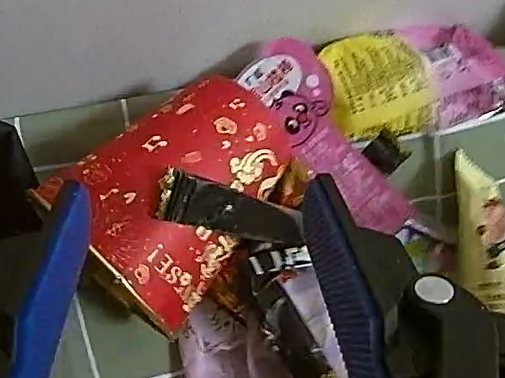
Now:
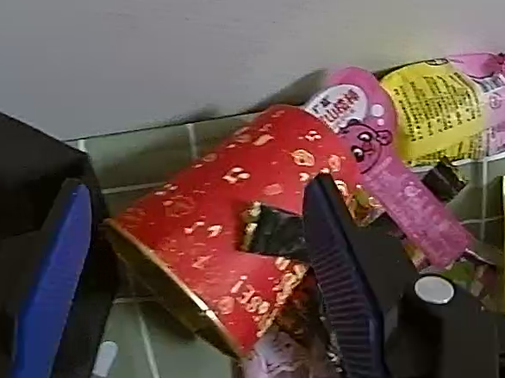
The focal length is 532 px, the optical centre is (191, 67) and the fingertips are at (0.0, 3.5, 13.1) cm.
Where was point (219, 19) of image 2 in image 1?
out of view
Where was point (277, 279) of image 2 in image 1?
[199, 250]
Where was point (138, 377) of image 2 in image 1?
[71, 353]
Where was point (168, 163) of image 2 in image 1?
[101, 139]
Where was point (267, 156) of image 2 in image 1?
[188, 124]
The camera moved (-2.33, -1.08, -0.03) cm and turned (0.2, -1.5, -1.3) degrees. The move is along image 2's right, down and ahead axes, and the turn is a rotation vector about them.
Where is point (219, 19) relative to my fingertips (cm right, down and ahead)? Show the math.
Same point in image 1: out of view, so can't triangulate
Estimated depth ≈ 19.1 cm
Right of the camera = (x - centre x) * depth / focal length = (219 - 191) * 19.1 / 532 = 1.0 cm
Down from the camera = (y - centre y) * depth / focal length = (19 - 67) * 19.1 / 532 = -1.7 cm
Offset = (right, down, depth) - fingertips = (1.0, -1.7, 19.1) - (0.0, 3.5, 13.1) = (1.0, -5.2, 6.0) cm
Between the fingers? no
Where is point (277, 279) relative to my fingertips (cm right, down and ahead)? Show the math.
Same point in image 1: (199, 250)
Lens distortion: too large to triangulate
Estimated depth ≈ 16.8 cm
Right of the camera ≈ 2.9 cm
Down from the camera ≈ 7.2 cm
Offset = (right, down, depth) - fingertips = (2.9, 7.2, 16.8) - (0.0, 3.5, 13.1) = (2.9, 3.7, 3.7) cm
Between the fingers? no
